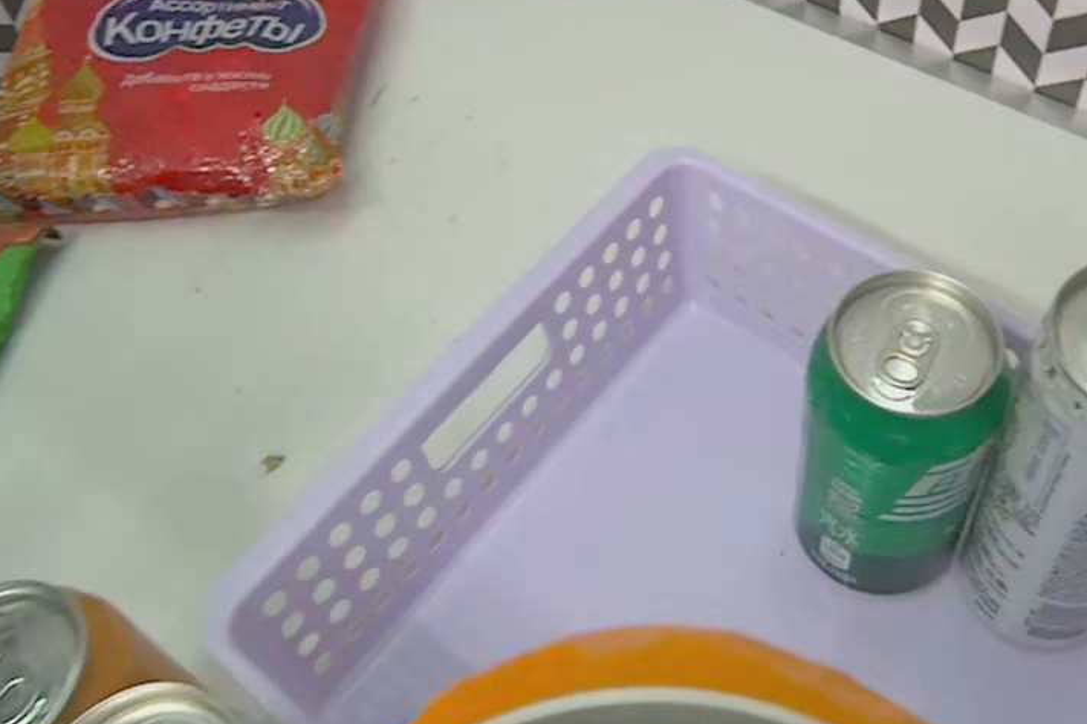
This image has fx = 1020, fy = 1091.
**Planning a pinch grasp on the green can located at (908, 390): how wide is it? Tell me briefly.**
About 5.8 cm, judging by the image.

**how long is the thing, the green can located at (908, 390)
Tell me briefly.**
Roughly 11.6 cm at its longest.

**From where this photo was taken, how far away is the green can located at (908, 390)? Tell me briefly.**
Maybe 31.2 cm.

